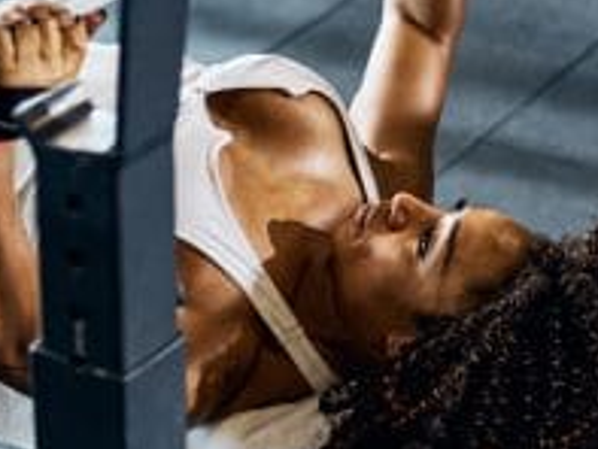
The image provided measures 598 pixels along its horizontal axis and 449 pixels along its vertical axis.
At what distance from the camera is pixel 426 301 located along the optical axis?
1864 mm

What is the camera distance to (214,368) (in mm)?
1904

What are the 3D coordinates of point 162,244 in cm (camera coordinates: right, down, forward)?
(-9, 1, 144)

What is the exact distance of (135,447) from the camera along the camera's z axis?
147 cm

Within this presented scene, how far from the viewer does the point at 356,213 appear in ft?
6.44

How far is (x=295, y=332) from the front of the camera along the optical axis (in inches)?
75.8

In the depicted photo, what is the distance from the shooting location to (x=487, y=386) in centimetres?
179

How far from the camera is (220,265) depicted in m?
1.89

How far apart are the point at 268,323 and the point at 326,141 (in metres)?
0.21

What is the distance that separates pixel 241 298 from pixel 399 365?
0.16 m

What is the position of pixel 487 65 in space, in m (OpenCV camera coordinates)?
(0.33, -0.28, 3.84)

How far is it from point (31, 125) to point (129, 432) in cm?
22

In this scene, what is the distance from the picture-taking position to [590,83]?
3785 mm

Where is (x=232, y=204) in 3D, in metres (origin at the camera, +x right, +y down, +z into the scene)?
(-0.06, -0.02, 1.95)

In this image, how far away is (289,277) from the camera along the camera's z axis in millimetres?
1948
